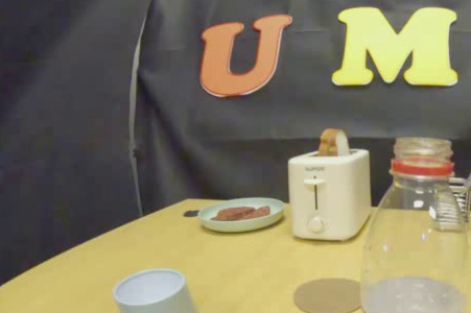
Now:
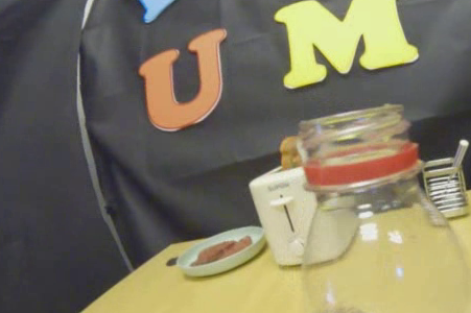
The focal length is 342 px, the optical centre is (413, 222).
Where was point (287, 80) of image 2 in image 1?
[335, 77]
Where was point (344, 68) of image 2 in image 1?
[388, 77]
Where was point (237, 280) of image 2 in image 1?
[252, 241]
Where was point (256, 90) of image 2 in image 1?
[305, 78]
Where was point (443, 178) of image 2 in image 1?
[452, 195]
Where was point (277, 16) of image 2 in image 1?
[340, 15]
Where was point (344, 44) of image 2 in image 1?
[394, 55]
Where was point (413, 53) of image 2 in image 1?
[452, 78]
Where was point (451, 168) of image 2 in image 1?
[461, 187]
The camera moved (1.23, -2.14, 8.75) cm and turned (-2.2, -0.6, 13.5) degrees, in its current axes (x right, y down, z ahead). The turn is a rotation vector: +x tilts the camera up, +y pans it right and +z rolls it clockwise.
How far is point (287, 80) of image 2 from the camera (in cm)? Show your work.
Same point in image 1: (335, 77)
Lens distortion: too large to triangulate
Estimated depth ≈ 76.5 cm
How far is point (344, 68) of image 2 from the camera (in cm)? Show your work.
Same point in image 1: (388, 77)
Lens distortion: too large to triangulate
Estimated depth ≈ 75.6 cm
